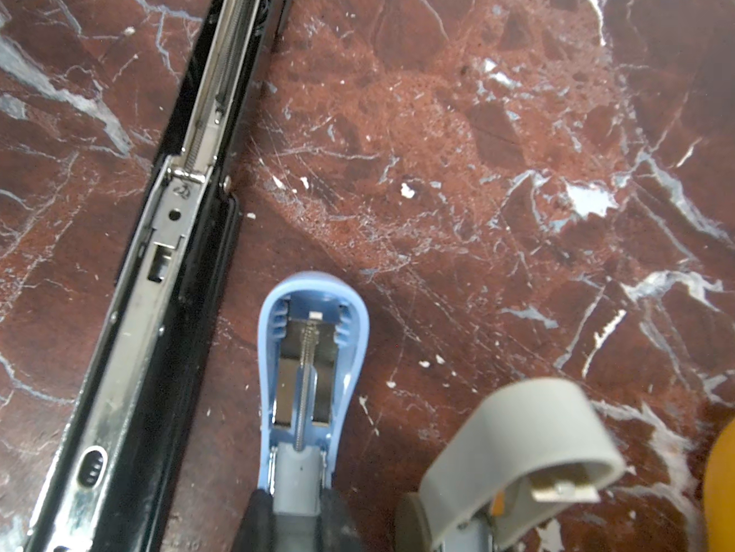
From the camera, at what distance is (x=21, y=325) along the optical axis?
112 mm

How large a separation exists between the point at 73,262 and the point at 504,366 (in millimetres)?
167

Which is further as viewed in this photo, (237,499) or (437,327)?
(437,327)

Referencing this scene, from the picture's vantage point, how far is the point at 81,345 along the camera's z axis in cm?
11.6

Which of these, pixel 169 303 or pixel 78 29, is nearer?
pixel 169 303

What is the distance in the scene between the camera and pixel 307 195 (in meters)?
0.152

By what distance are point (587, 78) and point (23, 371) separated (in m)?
0.262

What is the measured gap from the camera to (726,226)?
0.194 m

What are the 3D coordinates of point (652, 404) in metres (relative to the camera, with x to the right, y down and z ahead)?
(0.104, 0.046, 0.164)

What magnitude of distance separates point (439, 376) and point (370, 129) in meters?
0.099

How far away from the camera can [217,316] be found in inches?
5.10

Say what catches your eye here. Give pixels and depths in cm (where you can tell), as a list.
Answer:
- opened blue stapler [311,361]
- grey stapler [516,452]: 7.8 cm

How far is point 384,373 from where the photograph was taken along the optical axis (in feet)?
0.462

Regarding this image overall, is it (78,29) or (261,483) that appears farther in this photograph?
(78,29)

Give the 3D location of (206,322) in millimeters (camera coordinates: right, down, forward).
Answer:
(-56, 15, 122)

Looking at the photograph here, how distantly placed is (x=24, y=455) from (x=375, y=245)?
143 mm

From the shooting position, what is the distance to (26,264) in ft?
0.386

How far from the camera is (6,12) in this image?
0.461 feet
